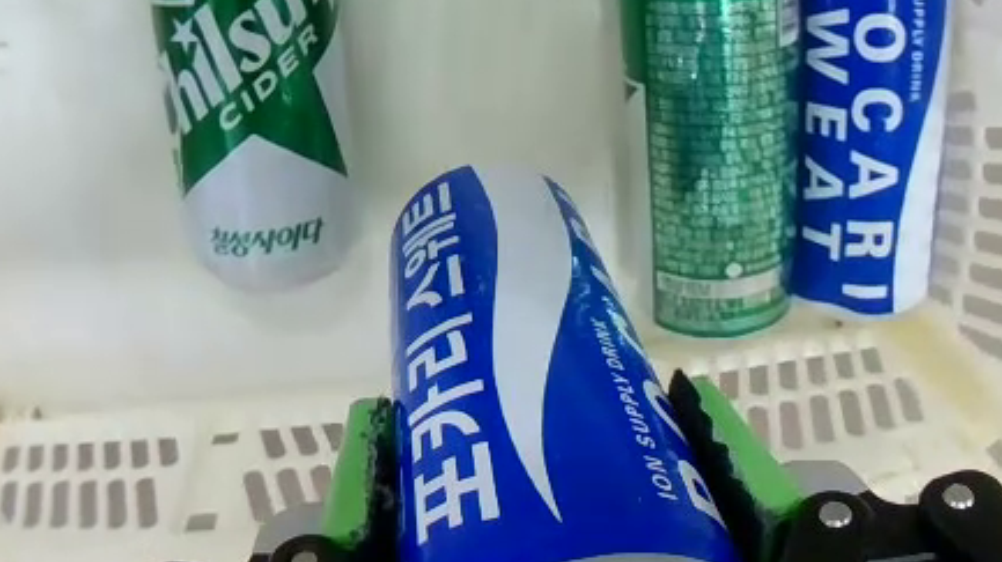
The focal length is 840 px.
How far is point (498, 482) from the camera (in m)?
0.115
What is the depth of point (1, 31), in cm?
24.1
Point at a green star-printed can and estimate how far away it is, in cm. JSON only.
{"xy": [246, 45], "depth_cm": 20.3}
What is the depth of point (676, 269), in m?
0.248
